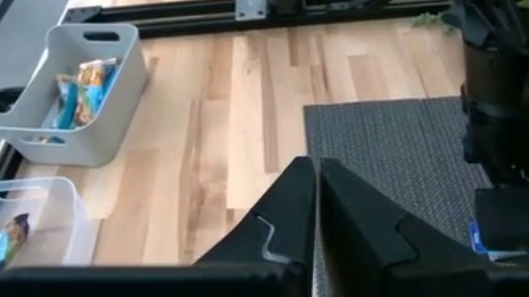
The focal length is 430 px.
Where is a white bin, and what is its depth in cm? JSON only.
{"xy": [81, 43], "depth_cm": 63.7}
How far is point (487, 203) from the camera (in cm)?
32.0
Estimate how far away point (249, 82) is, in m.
0.623
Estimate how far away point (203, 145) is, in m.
0.552
